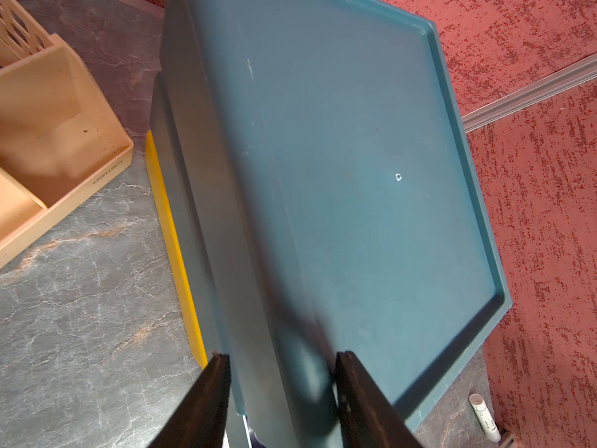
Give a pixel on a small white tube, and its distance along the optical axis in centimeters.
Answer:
(484, 416), 55.2 centimeters

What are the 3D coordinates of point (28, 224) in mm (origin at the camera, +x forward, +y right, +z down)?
(173, -201, 1)

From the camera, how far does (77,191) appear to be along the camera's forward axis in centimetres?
19.7

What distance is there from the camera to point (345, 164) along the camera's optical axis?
0.407 feet

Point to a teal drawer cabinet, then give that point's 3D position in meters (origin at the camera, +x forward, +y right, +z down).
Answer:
(353, 174), at (0.126, 0.027, -0.023)

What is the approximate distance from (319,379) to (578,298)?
74.6 centimetres

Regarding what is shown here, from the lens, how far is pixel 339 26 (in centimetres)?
13.8

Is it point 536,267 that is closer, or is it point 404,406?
point 404,406

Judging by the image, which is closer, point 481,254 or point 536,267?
point 481,254

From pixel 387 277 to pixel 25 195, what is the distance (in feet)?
0.889

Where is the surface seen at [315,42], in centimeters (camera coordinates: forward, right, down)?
(12.6, 0.8, -8.5)

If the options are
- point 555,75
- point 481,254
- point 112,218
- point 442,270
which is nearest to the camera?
point 442,270

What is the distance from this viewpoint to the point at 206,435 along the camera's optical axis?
0.221ft

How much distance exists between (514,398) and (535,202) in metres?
0.442

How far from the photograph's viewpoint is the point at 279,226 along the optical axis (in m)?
0.090

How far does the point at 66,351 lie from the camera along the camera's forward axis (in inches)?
8.25

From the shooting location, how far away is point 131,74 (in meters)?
0.271

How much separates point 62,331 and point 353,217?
26.8 centimetres

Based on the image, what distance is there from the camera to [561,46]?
491mm
